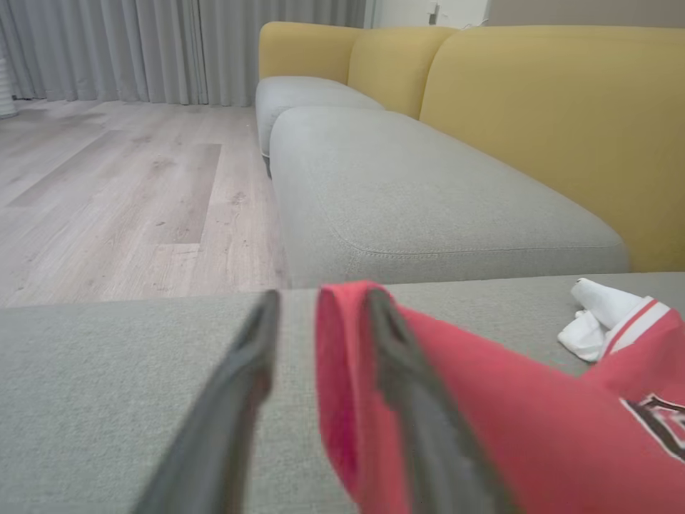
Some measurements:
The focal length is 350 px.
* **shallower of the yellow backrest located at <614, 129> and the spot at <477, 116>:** yellow backrest located at <614, 129>
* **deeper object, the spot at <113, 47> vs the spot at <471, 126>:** spot at <113, 47>
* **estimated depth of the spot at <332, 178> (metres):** 0.693
